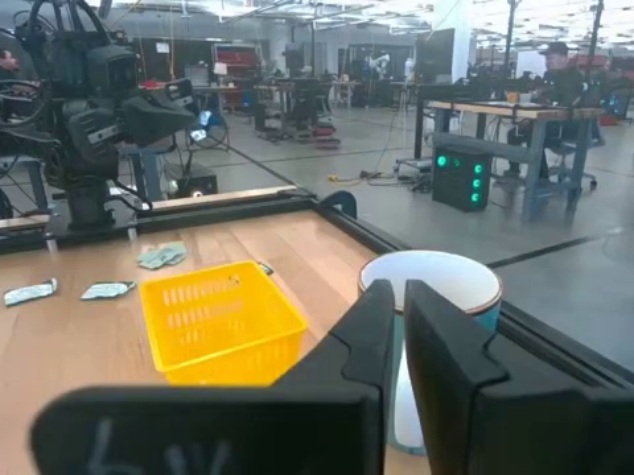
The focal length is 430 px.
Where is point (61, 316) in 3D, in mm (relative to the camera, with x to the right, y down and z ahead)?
(-272, 84, 484)

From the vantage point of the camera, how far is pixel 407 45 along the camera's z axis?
172.60 inches

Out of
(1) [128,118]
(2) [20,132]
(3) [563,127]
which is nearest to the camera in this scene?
(1) [128,118]

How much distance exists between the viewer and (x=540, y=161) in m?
3.161

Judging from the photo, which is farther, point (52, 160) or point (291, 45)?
point (291, 45)

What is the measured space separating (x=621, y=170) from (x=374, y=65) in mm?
2851

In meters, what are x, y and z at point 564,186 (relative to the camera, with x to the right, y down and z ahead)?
(2.033, -0.419, 3.322)

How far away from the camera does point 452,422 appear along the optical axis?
0.230 ft

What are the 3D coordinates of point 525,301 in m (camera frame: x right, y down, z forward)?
(1.073, 0.330, 2.110)

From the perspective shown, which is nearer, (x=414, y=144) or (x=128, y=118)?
(x=128, y=118)

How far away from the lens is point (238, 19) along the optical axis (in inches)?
175.77

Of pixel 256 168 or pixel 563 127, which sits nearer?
pixel 563 127

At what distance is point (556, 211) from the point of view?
132.49 inches

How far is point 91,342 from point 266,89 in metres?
4.565

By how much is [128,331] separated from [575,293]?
232.7 centimetres

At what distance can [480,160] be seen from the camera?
10.714ft

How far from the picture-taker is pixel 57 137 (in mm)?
603

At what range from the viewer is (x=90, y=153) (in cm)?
53.5

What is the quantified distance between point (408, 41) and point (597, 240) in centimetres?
278.2

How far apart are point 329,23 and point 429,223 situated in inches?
101.39

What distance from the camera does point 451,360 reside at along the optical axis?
0.068 metres

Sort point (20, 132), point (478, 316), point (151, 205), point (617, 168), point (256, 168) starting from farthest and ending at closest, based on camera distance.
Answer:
point (617, 168), point (256, 168), point (151, 205), point (20, 132), point (478, 316)

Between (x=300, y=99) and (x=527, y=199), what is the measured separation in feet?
8.632
